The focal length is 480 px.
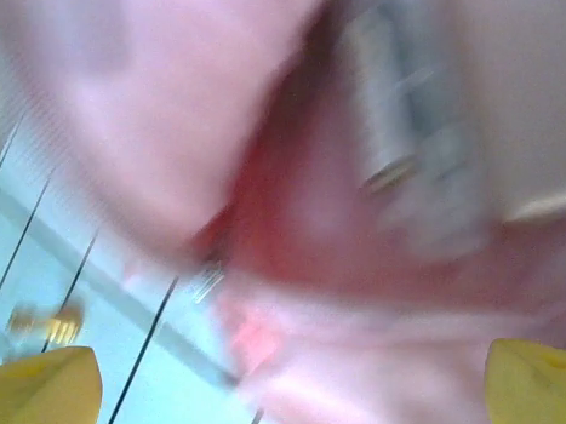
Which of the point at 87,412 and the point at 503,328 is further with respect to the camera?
the point at 503,328

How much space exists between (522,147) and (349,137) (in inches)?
2.51

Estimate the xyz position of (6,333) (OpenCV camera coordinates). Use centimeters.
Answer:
(-24.3, 10.7, 41.9)

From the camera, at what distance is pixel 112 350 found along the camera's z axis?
34.4 centimetres

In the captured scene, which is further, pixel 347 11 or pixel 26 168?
pixel 26 168

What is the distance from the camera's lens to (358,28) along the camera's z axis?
0.202m

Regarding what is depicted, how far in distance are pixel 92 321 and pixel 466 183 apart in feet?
0.989

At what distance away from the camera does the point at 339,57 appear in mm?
204

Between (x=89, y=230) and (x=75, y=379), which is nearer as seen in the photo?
(x=75, y=379)

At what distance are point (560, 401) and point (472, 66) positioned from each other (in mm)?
135

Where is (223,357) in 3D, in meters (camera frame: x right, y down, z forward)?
(-0.036, 0.088, 0.292)

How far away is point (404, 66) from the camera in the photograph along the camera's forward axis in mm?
186

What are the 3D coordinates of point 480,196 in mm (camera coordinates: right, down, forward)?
(66, -5, 161)

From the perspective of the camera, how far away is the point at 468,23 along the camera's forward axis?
17.9cm

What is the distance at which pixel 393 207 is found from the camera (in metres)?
0.176

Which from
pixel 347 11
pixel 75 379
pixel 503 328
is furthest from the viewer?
pixel 347 11

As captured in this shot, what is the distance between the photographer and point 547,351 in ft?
0.274

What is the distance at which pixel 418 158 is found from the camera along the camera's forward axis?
0.175 metres

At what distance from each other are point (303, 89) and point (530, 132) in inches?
3.69

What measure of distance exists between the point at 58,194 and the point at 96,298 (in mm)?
119

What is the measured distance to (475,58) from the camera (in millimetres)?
174

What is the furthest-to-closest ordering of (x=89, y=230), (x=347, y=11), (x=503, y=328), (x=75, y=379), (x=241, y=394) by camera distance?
(x=89, y=230) > (x=241, y=394) > (x=347, y=11) > (x=503, y=328) > (x=75, y=379)

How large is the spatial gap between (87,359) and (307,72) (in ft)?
0.518
